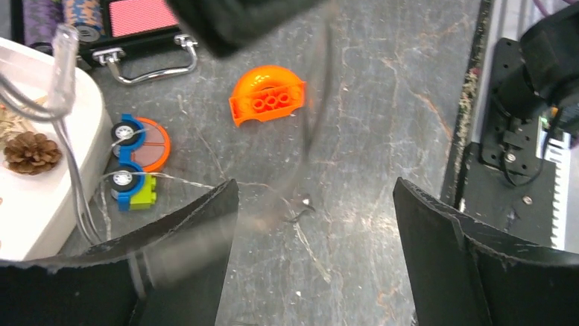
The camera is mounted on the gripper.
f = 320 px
For the fingers to line up with the white tray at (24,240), the hand should shift 24.6 cm to the left.
The lateral offset of the black case at (147,42) from the gripper fingertips is 21.0 cm to the left.
The fingertips would draw level with the black case at (147,42) after a forward move of 27.1 cm.
